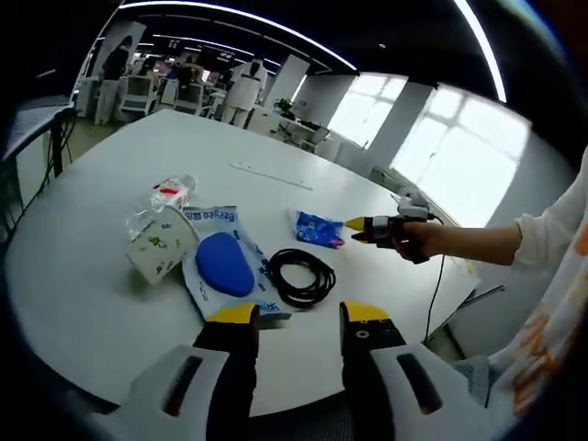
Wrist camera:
<question>Estimate how far the spot at pixel <343, 90> lies from the spot at pixel <198, 78> in the physical scene.
A: 195.0 centimetres
B: 704.7 centimetres
C: 370.7 centimetres
D: 102.6 centimetres</question>
<answer>C</answer>
<question>Tell me the distance from the camera to the spot at pixel <355, 185>.
A: 105.6 centimetres
B: 154.9 centimetres</question>
<answer>A</answer>
<question>what depth is the spot at pixel <187, 209> at
A: 6.0 centimetres
B: 28.1 centimetres
C: 13.0 centimetres</question>
<answer>B</answer>
<question>What's the z-distance of the spot at pixel <198, 78> from the camera?
A: 304.0 centimetres
B: 183.6 centimetres</question>
<answer>B</answer>
